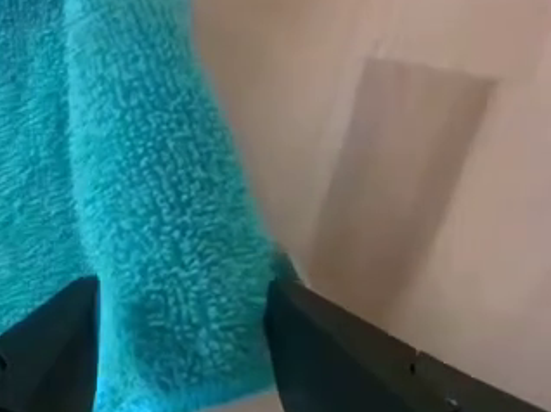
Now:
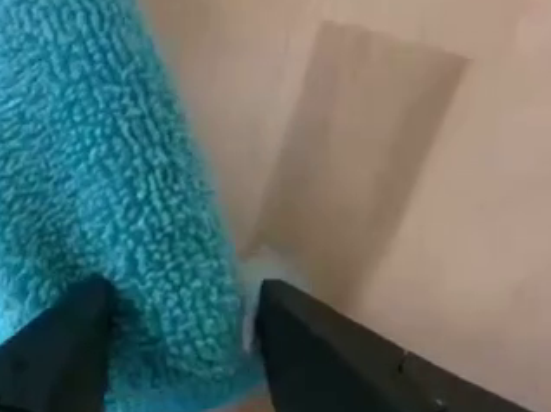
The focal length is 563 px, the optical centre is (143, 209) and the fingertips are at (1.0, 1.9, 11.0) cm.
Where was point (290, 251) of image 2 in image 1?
[339, 261]
